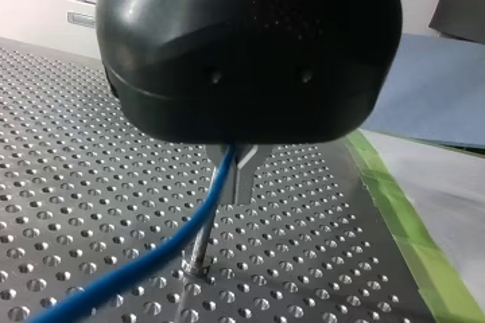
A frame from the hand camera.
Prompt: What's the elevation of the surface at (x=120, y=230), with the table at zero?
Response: About 0.0 cm.

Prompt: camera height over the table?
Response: About 15.9 cm.

